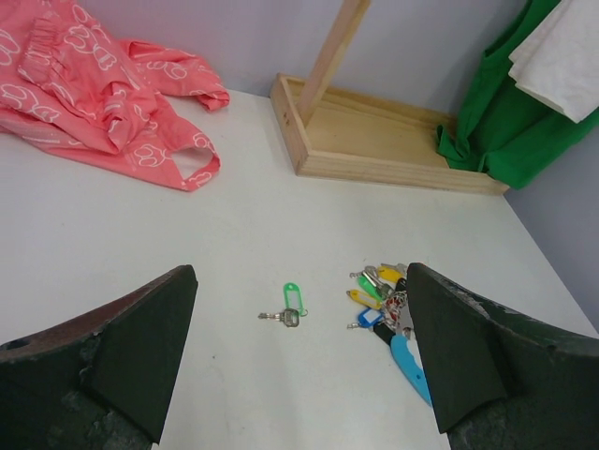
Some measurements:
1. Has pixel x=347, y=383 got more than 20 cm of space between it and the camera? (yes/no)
yes
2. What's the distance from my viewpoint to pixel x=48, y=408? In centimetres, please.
6.3
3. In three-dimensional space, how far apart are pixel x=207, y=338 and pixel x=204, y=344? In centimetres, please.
0.7
